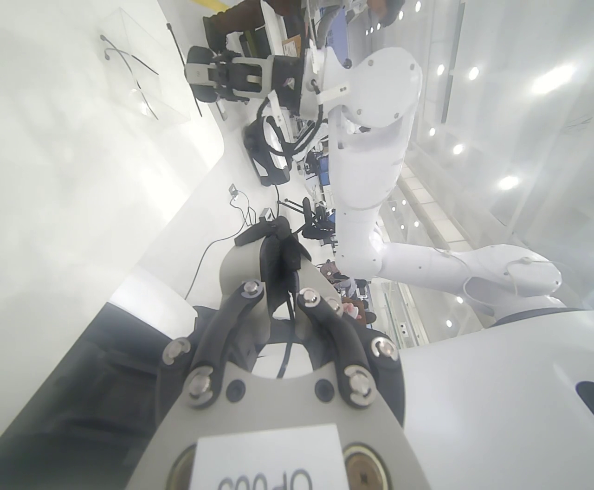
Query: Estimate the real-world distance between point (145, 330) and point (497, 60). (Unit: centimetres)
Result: roughly 605 centimetres
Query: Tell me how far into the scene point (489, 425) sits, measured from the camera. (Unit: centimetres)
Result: roughly 22 centimetres
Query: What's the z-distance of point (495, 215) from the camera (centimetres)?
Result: roughly 423 centimetres
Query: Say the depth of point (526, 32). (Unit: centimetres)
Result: roughly 310 centimetres
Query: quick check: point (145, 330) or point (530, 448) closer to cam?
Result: point (530, 448)
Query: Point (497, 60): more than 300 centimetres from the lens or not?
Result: yes
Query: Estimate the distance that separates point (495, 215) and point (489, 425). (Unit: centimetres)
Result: roughly 576 centimetres
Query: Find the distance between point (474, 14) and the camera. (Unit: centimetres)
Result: roughly 374 centimetres
